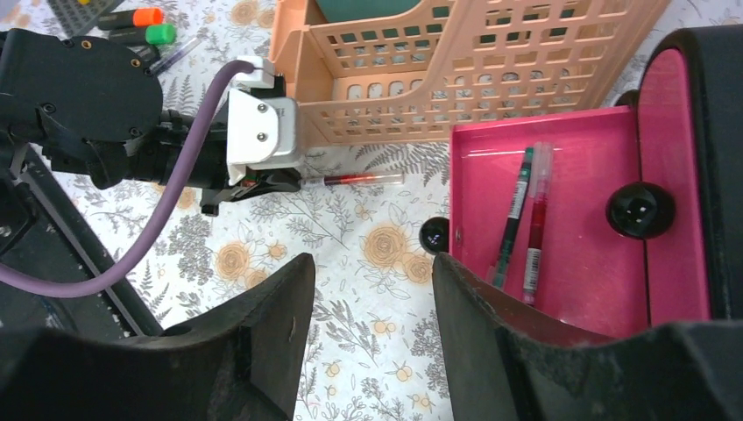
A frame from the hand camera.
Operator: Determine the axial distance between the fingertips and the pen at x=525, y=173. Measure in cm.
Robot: Around 13.0 cm.
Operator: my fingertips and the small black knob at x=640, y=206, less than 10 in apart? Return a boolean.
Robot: True
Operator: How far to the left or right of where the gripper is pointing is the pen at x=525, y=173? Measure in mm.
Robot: 116 mm right.
